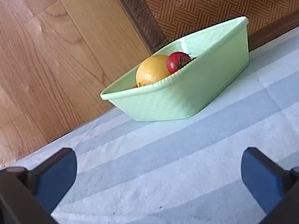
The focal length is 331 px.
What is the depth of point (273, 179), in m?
0.096
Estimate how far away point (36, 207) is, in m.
0.070
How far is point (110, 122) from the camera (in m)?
0.515
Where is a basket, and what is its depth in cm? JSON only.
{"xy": [178, 96], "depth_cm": 33.3}
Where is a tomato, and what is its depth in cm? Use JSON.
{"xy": [178, 61], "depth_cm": 33.0}
